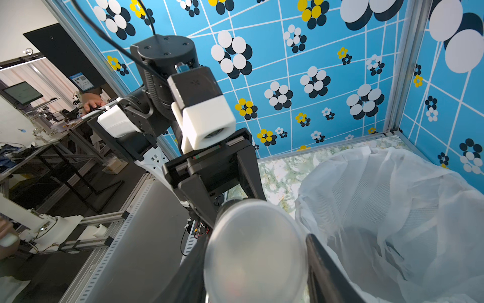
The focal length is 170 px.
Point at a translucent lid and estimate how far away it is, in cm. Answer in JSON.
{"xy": [256, 255], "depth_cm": 8.3}
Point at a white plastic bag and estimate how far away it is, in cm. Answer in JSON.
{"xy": [392, 212], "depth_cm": 34.8}
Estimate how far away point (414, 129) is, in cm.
59.8
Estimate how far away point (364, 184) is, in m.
0.348
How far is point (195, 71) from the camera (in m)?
0.113
